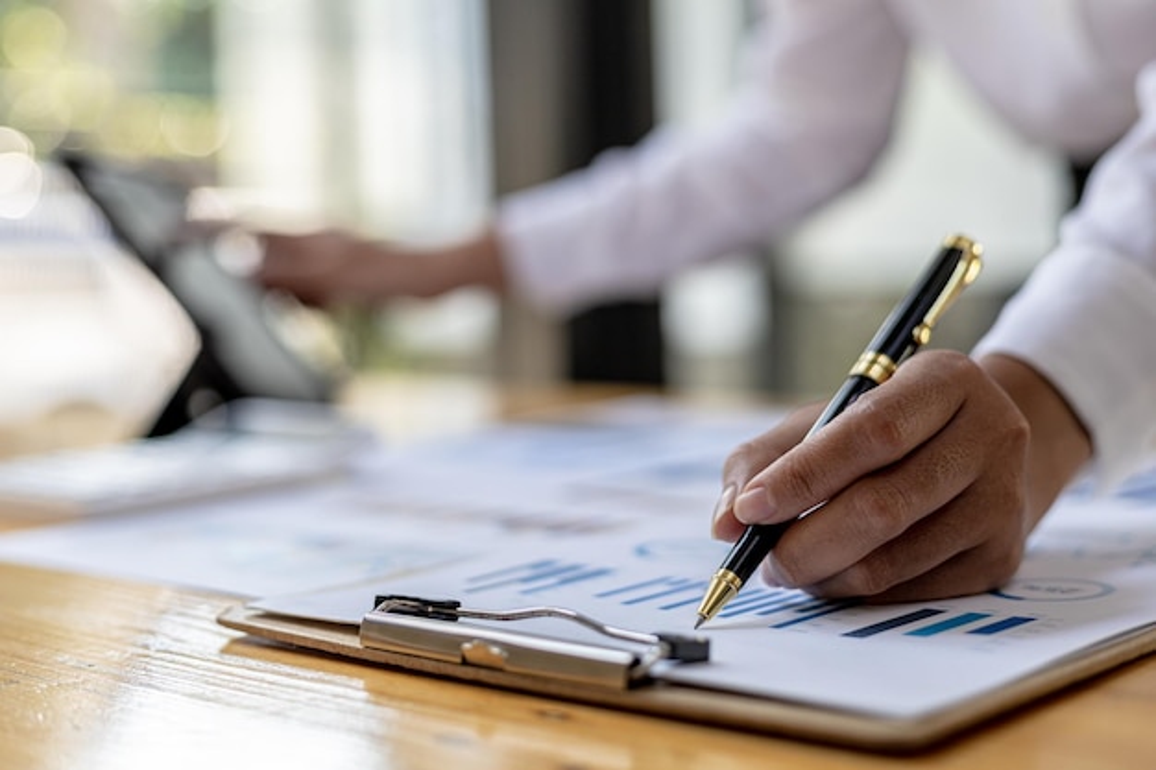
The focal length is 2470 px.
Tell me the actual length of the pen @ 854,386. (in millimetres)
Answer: I'd put the pen @ 854,386 at 140 mm.
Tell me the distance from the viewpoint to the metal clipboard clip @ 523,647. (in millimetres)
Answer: Around 629 mm.
